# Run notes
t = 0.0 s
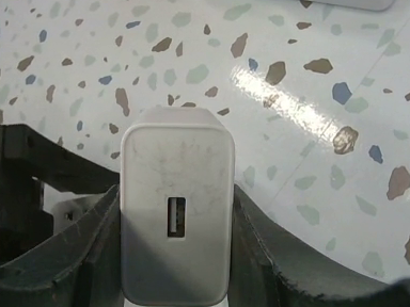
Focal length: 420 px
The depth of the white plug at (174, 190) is 11.6 centimeters.
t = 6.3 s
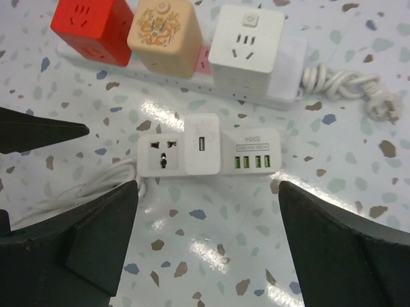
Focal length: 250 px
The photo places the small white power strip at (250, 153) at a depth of 26.8 centimeters.
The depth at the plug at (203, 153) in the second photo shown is 21.7 centimeters.
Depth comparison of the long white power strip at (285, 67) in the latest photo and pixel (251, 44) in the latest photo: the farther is the long white power strip at (285, 67) in the latest photo.
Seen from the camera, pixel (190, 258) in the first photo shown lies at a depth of 11.8 centimeters.
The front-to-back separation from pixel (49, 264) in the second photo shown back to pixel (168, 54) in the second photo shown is 16.5 centimeters.
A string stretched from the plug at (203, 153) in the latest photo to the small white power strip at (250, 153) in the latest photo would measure 7.0 centimeters.
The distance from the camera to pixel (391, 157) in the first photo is 25.9 centimeters.
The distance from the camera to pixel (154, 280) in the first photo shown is 11.9 centimeters.
